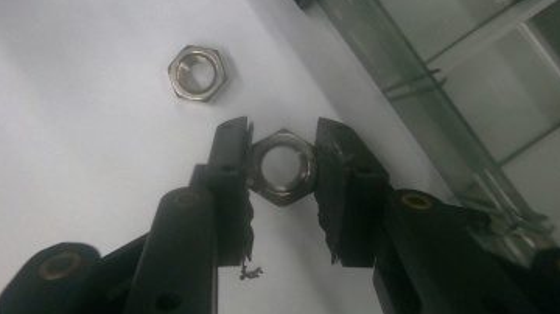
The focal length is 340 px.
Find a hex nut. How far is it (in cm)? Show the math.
Pixel: (195, 55)
Edges: (176, 94), (217, 53)
Apparent span = sqrt((217 - 176)^2 + (94 - 53)^2) = 58 px
Real span ≈ 2.1 cm
Depth = focal length * real span / apparent span = 340 * 2.1 / 58 = 12.3 cm
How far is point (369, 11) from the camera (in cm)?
10.0
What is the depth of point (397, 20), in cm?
13.4
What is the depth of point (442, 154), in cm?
11.3
